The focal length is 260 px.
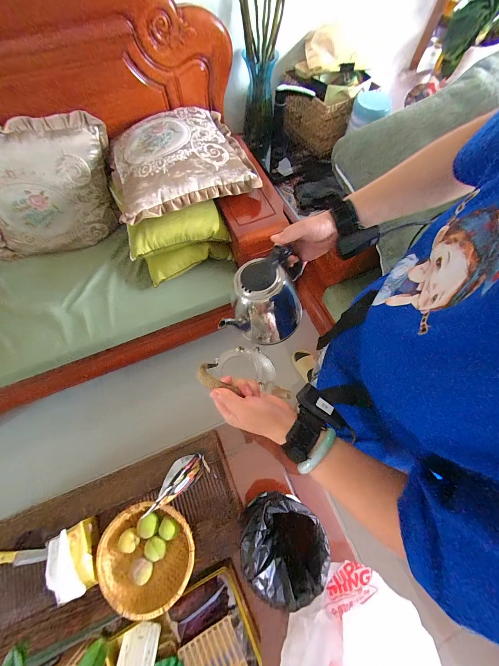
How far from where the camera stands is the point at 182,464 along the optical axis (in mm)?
672

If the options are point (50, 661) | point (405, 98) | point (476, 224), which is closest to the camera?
point (476, 224)

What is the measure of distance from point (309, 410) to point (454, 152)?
0.419m

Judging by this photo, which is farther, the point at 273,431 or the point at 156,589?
the point at 156,589

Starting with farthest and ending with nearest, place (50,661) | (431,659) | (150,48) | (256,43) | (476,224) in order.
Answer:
(256,43), (150,48), (50,661), (431,659), (476,224)

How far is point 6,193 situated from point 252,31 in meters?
0.969

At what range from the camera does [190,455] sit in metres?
0.723

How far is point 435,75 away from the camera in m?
1.138

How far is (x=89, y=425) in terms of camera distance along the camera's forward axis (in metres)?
1.583

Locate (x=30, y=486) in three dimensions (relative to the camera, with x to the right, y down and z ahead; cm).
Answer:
(-115.8, 81.2, 137.6)

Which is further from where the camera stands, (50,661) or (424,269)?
(50,661)

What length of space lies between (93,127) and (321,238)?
0.895 m

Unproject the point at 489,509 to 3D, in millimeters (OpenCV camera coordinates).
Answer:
(212, 157, 231)

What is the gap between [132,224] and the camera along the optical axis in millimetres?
783

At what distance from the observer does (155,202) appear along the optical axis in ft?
2.622

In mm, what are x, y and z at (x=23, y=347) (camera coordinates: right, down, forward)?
(-760, 48, 875)

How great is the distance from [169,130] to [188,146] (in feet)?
0.323

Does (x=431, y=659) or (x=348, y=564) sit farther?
(x=348, y=564)

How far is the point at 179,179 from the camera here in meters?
0.811

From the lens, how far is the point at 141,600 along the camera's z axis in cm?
57.2

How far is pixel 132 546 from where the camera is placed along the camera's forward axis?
0.612 metres

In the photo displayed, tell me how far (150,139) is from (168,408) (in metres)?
1.552

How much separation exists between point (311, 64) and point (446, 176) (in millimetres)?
972
